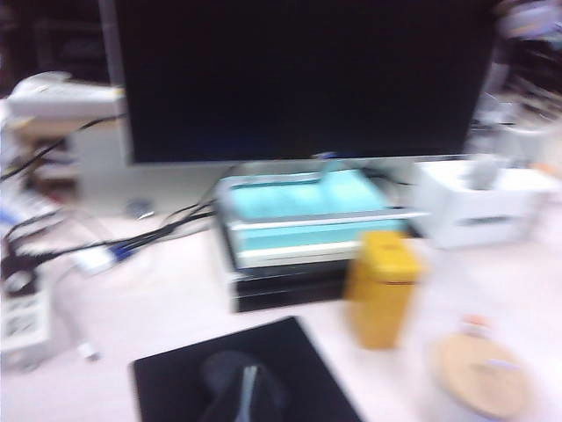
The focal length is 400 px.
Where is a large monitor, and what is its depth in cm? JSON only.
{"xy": [229, 79], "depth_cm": 48.3}
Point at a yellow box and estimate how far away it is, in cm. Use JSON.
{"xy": [385, 270], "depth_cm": 45.3}
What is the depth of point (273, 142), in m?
0.547
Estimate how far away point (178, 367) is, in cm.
46.8
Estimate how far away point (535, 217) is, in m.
0.758
